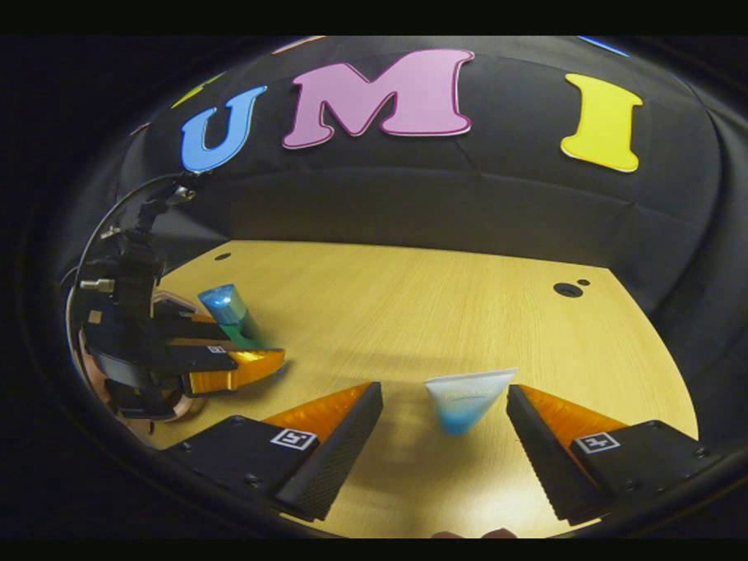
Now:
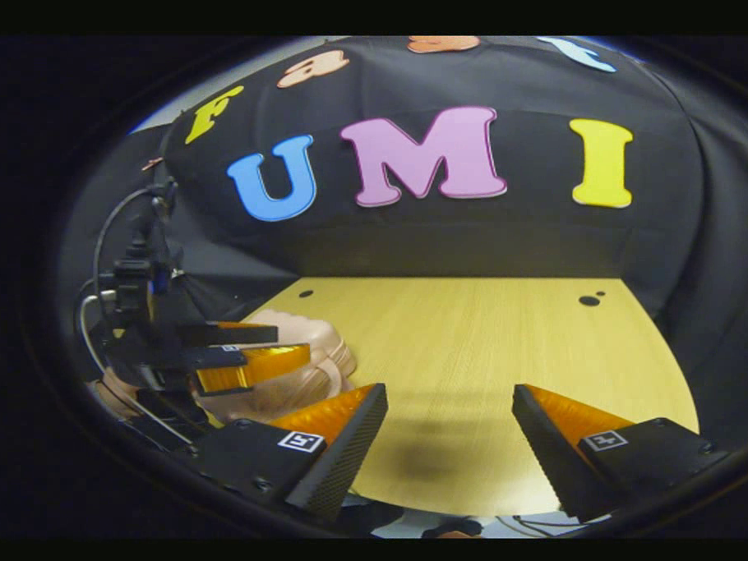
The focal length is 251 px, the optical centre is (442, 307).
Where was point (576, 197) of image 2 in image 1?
[566, 149]
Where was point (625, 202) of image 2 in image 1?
[630, 167]
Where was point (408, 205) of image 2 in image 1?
[341, 146]
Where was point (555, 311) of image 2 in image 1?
[524, 298]
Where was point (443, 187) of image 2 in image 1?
[386, 124]
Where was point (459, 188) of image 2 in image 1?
[406, 125]
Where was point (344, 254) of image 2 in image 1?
[267, 210]
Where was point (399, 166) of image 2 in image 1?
[340, 103]
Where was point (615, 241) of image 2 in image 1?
[610, 217]
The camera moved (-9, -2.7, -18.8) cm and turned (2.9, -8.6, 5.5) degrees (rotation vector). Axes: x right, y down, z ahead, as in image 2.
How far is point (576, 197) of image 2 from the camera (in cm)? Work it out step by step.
Same point in image 1: (566, 149)
Lens distortion: too large to triangulate
Depth by eye: about 48.7 cm
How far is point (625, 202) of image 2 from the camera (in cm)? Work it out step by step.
Same point in image 1: (630, 167)
Lens distortion: too large to triangulate
Depth by eye: about 45.0 cm
